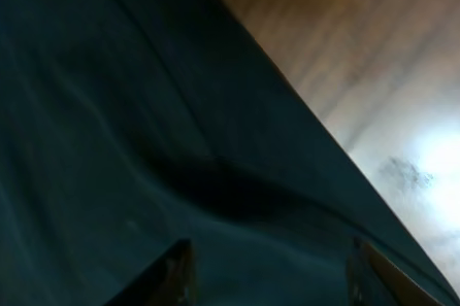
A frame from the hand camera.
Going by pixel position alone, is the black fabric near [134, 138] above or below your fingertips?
Above.
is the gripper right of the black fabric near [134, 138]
Yes.
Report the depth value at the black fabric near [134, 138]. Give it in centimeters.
About 16.7 centimetres.
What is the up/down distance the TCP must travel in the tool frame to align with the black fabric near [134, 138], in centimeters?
0.3 centimetres up.
